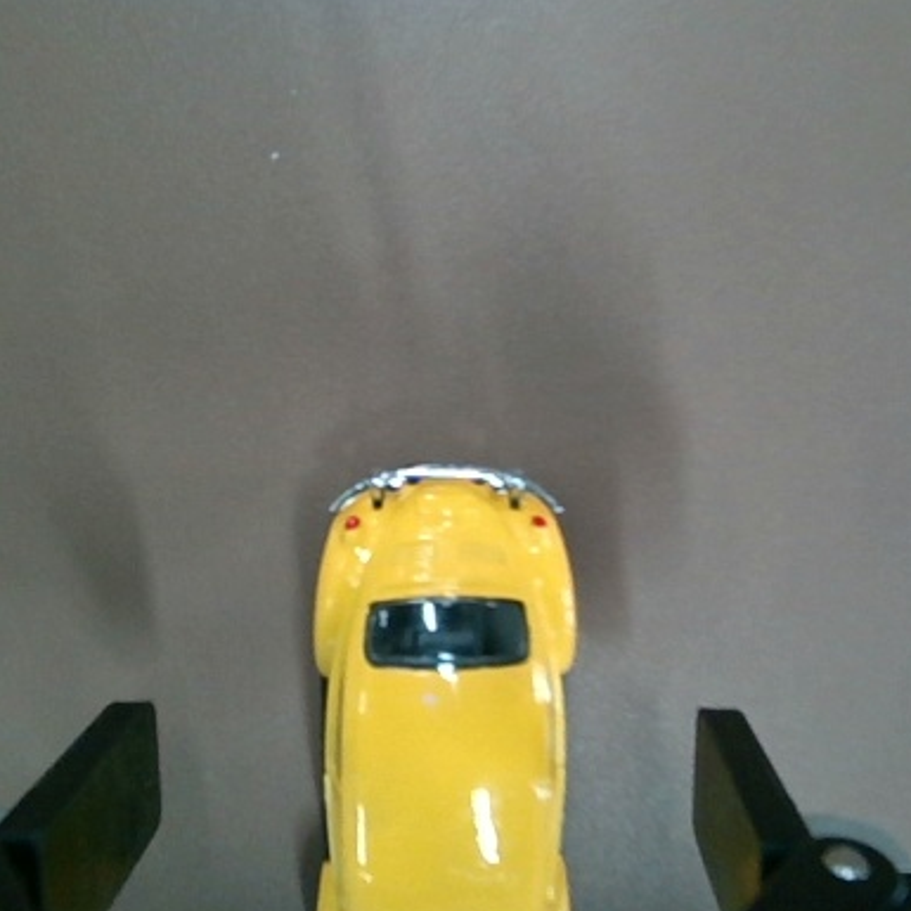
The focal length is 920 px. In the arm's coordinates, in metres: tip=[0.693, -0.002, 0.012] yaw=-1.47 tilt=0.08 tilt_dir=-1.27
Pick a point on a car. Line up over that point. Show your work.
Car: pixel (441, 737)
Where the gripper would land: (435, 729)
Error right in the image ≈ 0.001 m
Error up in the image ≈ 0.009 m
Image right, in the arm's axes = (cos(yaw), sin(yaw)) = (cos(-1.47), sin(-1.47)) = (0.101, -0.995)
Image up, in the arm's axes = (-sin(yaw), cos(yaw)) = (0.995, 0.101)
Move = error right × image right + error up × image up = 0.001 × (0.101, -0.995) + 0.009 × (0.995, 0.101) = (0.009, 0.000) m
New position = tip + move = (0.693, -0.002) + (0.009, 0.000) = (0.702, -0.002) m
Length of the move = √(0.009² + 0.000²) = 0.009 m
Lined up before moving (within 0.02 m)? 0.009 < 0.02, so yes
